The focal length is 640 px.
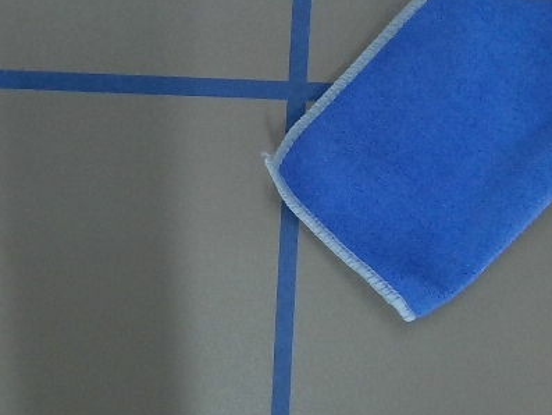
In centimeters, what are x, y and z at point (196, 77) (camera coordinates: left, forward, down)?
(4.3, 34.5, -7.1)

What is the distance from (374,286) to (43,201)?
0.607ft

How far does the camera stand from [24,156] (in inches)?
13.63

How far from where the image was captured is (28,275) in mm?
353

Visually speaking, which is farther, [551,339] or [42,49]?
[551,339]

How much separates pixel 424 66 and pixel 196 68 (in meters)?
0.122

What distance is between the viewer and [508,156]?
0.345 metres

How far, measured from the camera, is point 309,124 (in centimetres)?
34.6

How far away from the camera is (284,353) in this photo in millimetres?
362

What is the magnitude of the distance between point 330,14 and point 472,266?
154mm

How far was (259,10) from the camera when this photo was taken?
1.124 feet

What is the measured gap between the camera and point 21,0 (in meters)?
0.338

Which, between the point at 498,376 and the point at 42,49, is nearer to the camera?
the point at 42,49

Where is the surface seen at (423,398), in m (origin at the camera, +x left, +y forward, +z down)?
(-0.082, 0.366, 0.106)

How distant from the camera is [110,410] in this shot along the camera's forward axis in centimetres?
36.1

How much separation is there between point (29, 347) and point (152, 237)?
93mm

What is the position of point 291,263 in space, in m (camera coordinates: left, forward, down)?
(-0.008, 0.358, 0.031)

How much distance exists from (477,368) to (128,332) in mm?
195

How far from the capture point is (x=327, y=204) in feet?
1.143
